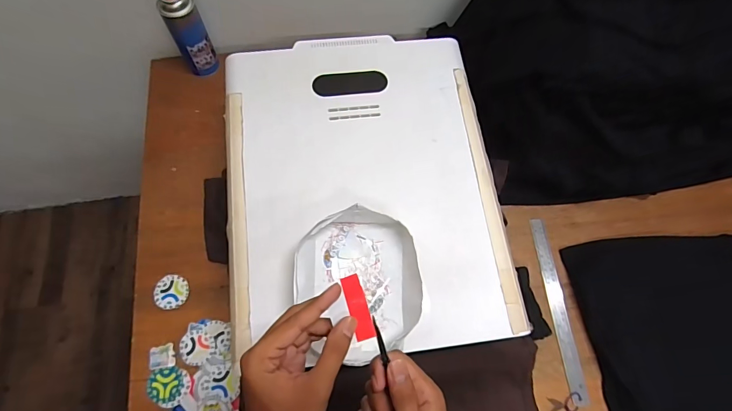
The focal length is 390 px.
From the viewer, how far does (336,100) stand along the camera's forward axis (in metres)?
0.63

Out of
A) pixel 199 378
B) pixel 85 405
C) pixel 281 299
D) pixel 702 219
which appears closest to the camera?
pixel 281 299

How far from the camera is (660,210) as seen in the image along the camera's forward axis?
2.547 feet

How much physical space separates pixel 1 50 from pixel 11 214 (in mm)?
644

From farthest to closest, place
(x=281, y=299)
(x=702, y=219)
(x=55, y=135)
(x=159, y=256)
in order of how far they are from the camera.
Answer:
(x=55, y=135), (x=702, y=219), (x=159, y=256), (x=281, y=299)

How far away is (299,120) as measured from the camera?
0.61 m

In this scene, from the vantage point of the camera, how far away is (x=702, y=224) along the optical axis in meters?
0.76

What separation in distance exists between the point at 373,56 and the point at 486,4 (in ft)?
0.76

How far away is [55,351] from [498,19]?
1700mm

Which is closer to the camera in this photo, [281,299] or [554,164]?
[281,299]

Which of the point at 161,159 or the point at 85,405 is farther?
the point at 85,405

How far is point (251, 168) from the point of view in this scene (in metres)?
0.58

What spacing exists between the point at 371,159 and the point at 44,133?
1.48m

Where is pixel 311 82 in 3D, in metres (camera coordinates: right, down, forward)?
(-0.089, -0.202, 0.639)

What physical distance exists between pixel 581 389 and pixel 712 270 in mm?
379

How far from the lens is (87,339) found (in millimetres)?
1389

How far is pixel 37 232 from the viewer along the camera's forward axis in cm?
150.1

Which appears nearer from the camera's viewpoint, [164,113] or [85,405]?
[164,113]

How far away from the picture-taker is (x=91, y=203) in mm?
1531

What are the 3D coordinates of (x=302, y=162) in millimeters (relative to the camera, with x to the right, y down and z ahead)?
(-96, -65, 585)

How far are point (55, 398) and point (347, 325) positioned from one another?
1518 mm

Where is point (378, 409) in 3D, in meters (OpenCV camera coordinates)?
(0.011, 0.182, 0.348)

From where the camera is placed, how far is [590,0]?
0.56 metres
